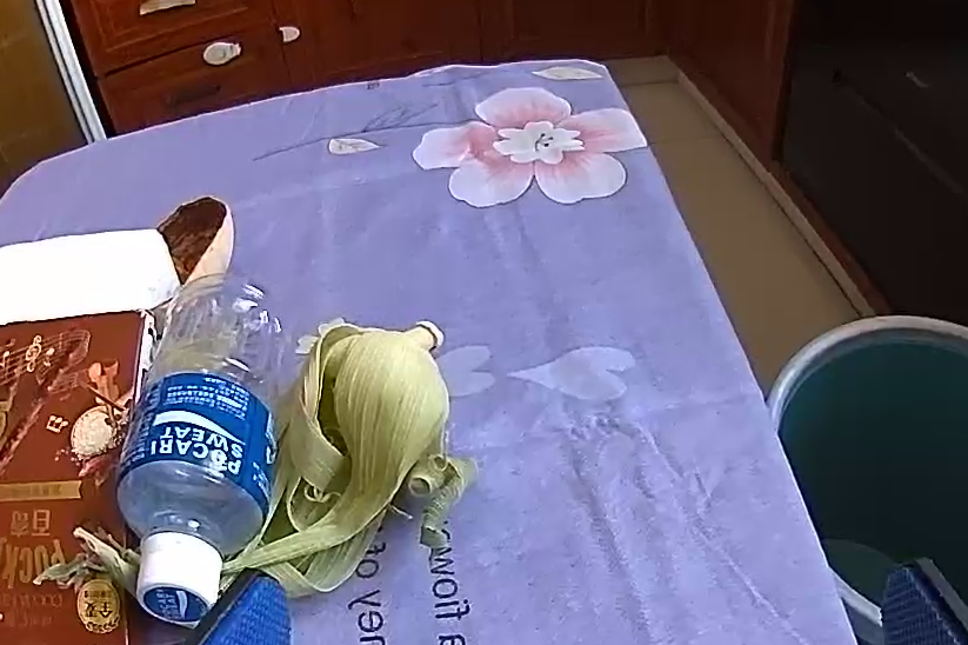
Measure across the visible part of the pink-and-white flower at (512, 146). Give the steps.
Actual span: about 16.5 cm
Edge pixels: (415, 151), (644, 141)
Apparent span = sqrt((644 - 415)^2 + (151 - 141)^2) = 229 px
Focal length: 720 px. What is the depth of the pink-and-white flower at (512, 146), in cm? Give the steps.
Distance = focal length * actual span / apparent span = 720 * 16.5 / 229 = 51.9 cm
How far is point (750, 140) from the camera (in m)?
1.231
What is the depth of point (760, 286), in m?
1.108
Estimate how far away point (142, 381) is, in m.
0.282
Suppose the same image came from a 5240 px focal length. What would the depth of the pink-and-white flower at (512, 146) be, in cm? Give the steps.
Distance = focal length * actual span / apparent span = 5240 * 16.5 / 229 = 377.6 cm
